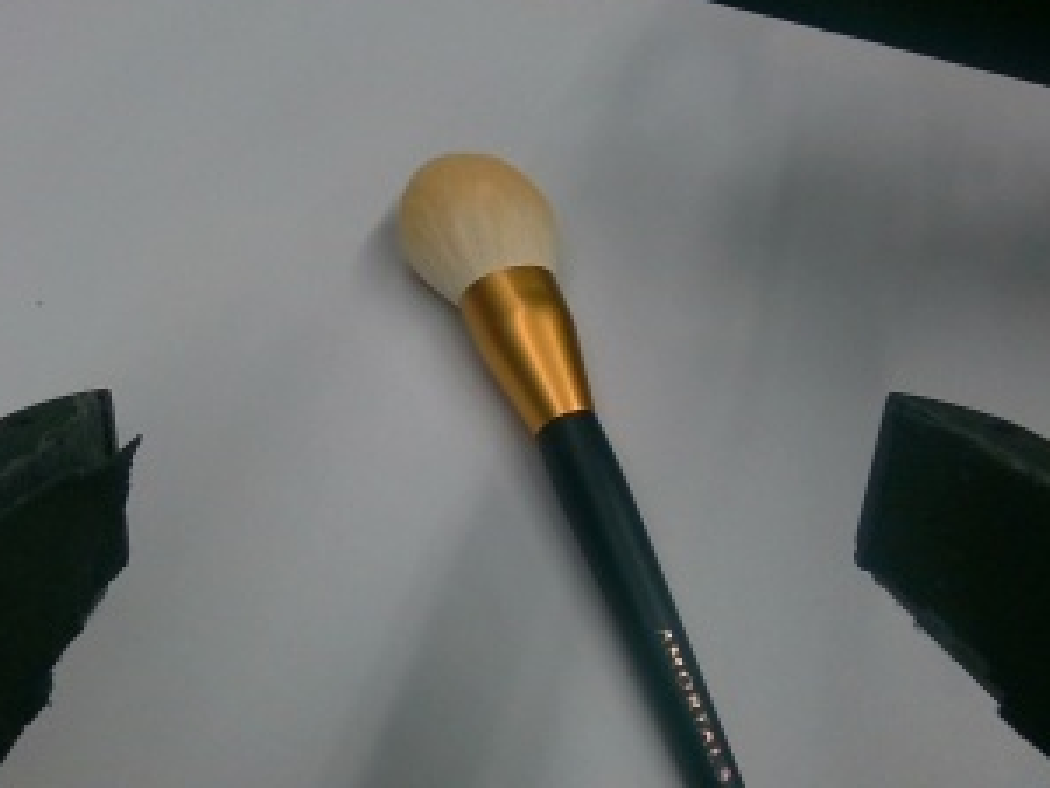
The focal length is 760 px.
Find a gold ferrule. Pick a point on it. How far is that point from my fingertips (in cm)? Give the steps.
Where the fingertips would meet: at (492, 411), depth ≈ 11.2 cm
Gold ferrule: at (519, 320), depth ≈ 19.9 cm
Ahead = object depth - fingertip depth = 19.9 - 11.2 = 8.7 cm
Right of the fingertips ≈ 1.5 cm
Down from the fingertips ≈ -1.9 cm
Total distance = √(ahead² + right² + down²) = √(8.7² + 1.5² + (-1.9)²) = 9.0 cm
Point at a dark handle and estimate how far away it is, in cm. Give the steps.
Position in the image: (589, 481)
Edges: (617, 615), (669, 593)
Span in pixels = √((669 - 617)² + (615 - 593)²) = 56 px
Actual span ≈ 1.2 cm
Distance from the camera = focal length · actual span / span in pixels = 760 · 1.2 / 56 = 16.3 cm
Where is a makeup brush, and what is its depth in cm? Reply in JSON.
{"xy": [477, 218], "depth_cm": 20.8}
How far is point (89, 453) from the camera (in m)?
0.077
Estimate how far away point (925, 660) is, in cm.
17.6
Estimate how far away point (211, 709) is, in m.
0.156
